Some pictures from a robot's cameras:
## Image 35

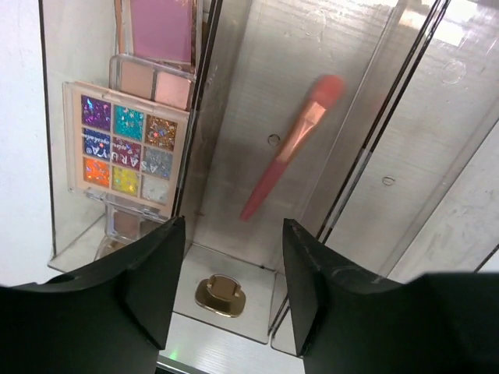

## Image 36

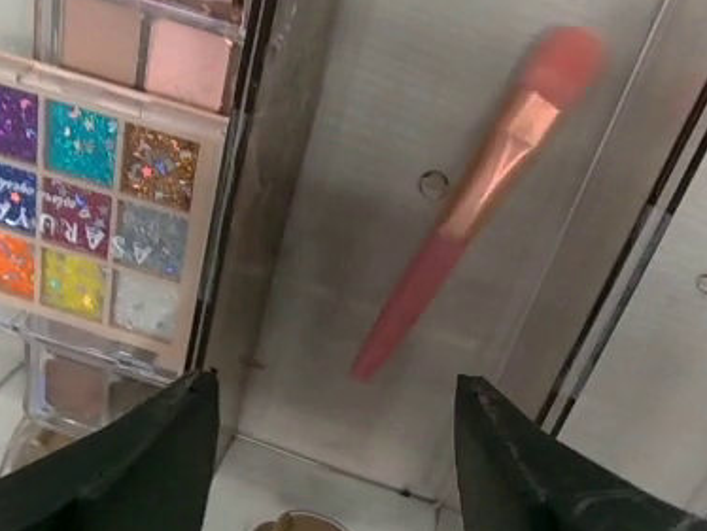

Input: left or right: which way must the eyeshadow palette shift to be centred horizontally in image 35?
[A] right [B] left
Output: A
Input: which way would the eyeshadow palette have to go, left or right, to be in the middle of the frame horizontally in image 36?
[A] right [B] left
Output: A
